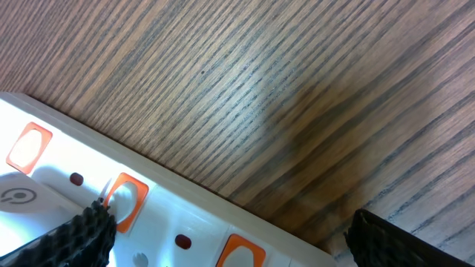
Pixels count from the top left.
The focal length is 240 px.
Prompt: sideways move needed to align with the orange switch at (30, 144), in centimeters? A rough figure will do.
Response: For the fingers to line up with the orange switch at (30, 144), the hand should shift 9cm to the left.

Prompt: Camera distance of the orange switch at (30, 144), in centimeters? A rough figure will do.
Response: The orange switch at (30, 144) has a depth from the camera of 11cm.

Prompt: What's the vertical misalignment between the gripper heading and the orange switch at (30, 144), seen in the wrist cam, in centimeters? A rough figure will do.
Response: To bring the jaws onto the orange switch at (30, 144) vertically in the wrist view, the gripper should travel 2cm up.

